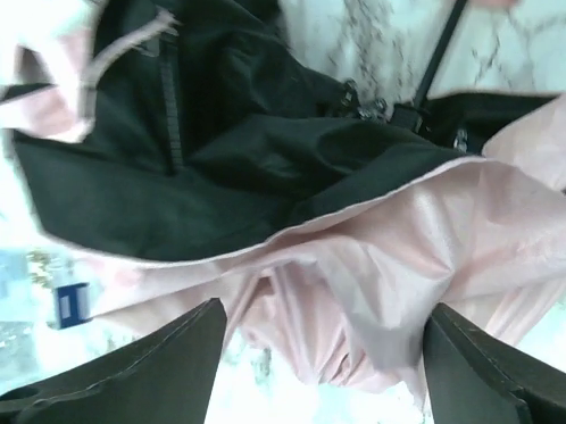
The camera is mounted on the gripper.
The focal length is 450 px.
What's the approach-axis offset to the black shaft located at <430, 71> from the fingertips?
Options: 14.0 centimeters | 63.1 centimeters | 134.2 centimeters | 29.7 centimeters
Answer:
14.0 centimeters
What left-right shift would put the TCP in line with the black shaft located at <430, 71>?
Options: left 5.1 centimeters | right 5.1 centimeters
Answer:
right 5.1 centimeters
